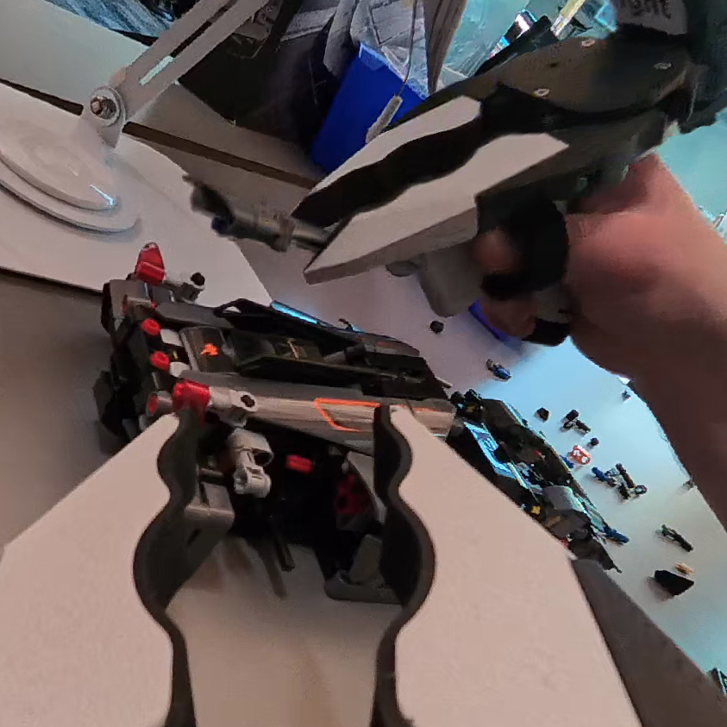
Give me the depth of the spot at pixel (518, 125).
The depth of the spot at pixel (518, 125) is 0.309 m.
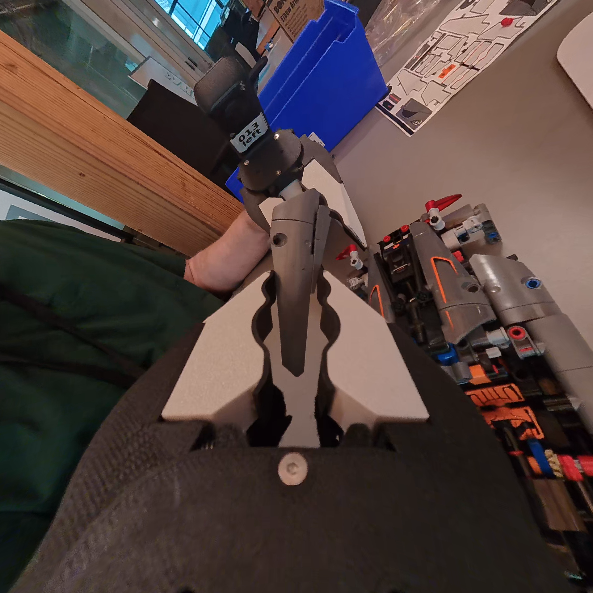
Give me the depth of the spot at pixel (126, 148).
The depth of the spot at pixel (126, 148) is 0.577 m.
